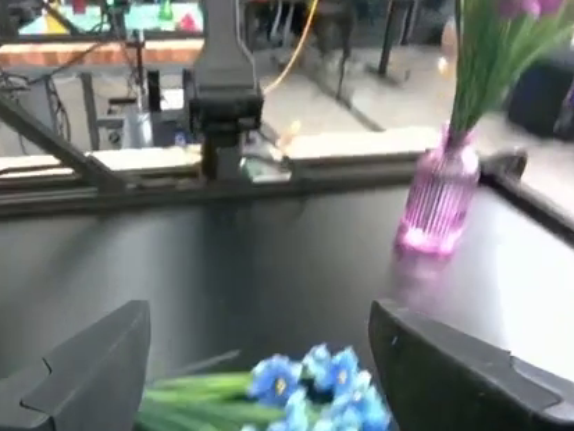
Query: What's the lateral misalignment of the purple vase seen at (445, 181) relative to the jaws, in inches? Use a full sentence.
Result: To line the gripper up with the purple vase seen at (445, 181), it needs to move 8.0 inches right.
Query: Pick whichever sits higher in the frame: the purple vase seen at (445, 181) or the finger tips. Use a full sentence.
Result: In the frame, the purple vase seen at (445, 181) appears higher than the finger tips.
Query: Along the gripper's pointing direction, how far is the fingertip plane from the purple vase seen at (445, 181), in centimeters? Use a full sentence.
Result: The approach-axis offset between the TCP and the purple vase seen at (445, 181) is 34.3 centimeters.
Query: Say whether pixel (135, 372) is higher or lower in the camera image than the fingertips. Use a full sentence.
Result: In the camera image, pixel (135, 372) appears lower than the fingertips.
